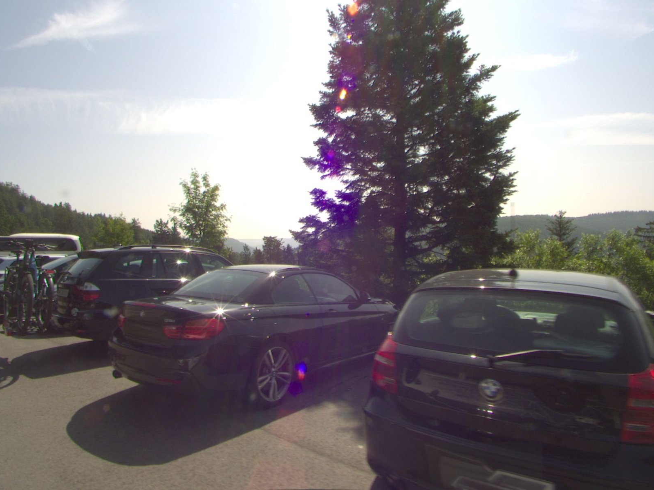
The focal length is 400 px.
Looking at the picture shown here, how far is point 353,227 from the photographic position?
10.8 meters

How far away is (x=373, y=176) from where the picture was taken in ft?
43.5

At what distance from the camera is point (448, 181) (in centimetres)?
1143

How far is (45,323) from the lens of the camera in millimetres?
5074

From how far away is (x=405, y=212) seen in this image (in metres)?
10.8

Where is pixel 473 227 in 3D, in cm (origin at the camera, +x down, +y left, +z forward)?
(-42, -361, 1009)

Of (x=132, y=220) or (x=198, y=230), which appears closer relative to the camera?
(x=198, y=230)

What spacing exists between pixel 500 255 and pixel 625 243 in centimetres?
891

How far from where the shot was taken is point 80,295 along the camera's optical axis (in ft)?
18.4

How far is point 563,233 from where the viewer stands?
2313 centimetres

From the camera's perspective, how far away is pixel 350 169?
1299 cm

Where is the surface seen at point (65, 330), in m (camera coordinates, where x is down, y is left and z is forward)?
(1.18, 3.75, 5.58)

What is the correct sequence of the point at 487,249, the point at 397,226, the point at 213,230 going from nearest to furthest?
the point at 487,249 < the point at 397,226 < the point at 213,230

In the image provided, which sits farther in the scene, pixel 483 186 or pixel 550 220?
pixel 550 220

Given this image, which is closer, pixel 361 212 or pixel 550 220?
pixel 361 212

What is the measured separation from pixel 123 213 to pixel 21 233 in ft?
39.4

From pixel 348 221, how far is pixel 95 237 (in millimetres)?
22162

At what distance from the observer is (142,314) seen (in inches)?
147

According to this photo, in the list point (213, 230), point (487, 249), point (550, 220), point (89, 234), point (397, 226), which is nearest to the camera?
point (487, 249)

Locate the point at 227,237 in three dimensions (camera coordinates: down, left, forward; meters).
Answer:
(-0.26, 3.75, 14.93)

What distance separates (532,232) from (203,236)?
15.2 metres

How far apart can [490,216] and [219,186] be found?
9.18 meters

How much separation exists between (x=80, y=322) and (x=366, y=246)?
24.5 ft
